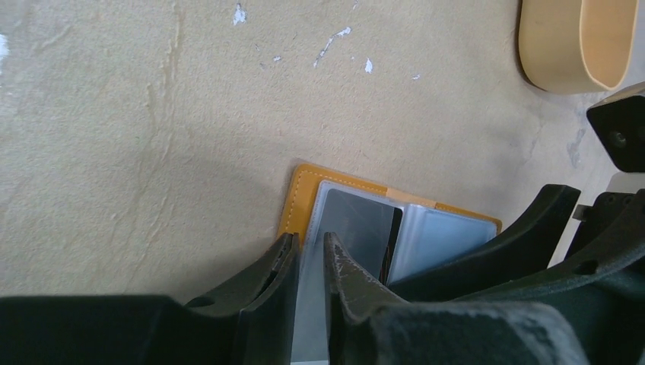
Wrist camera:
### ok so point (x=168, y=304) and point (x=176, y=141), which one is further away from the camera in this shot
Point (x=176, y=141)

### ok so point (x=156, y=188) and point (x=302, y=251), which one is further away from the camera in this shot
Point (x=302, y=251)

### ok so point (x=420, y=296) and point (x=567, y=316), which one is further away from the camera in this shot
Point (x=420, y=296)

